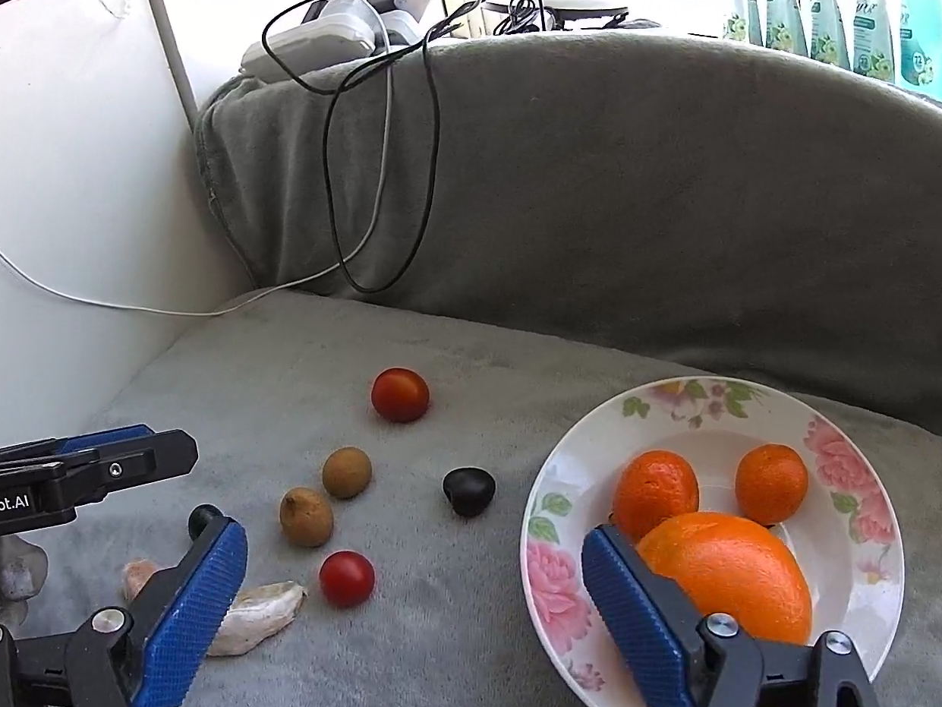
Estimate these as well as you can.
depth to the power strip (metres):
0.274
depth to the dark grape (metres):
0.211
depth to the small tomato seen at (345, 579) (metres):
0.188
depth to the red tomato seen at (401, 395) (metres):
0.267
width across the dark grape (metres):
0.023
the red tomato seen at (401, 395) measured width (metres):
0.035
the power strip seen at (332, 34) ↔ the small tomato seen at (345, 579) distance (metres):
0.367
